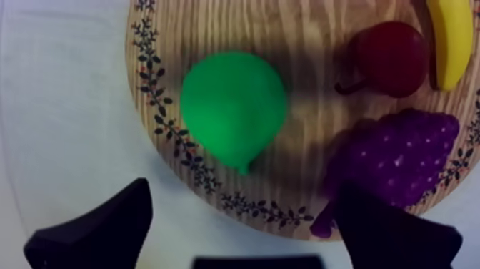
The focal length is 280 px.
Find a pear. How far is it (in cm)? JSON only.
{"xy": [232, 107], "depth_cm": 16.3}
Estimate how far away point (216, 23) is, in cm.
20.4
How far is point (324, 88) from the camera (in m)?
0.206
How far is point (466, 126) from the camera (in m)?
0.184
